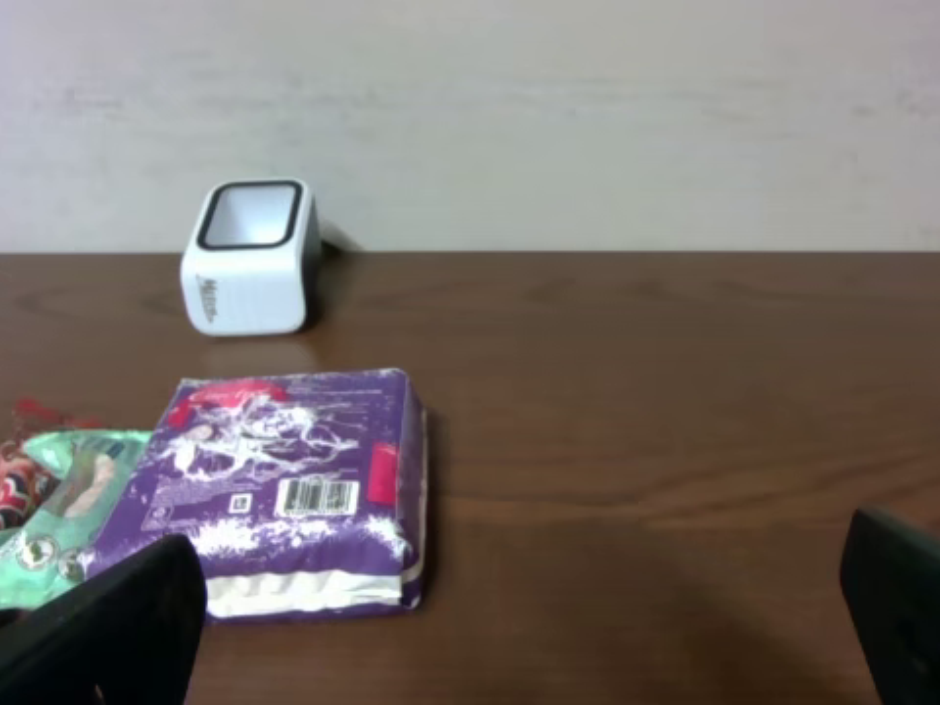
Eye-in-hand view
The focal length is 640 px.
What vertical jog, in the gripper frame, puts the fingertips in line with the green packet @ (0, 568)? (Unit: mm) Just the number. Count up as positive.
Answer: -110
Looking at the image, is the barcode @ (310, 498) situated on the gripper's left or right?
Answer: left
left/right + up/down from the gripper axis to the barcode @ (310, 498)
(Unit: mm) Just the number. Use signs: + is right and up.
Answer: [-80, -88]
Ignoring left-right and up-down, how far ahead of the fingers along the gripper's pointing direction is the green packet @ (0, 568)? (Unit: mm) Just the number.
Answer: 116
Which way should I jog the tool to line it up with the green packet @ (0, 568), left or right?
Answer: left
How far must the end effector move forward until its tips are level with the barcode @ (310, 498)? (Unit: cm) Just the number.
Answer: 13.4
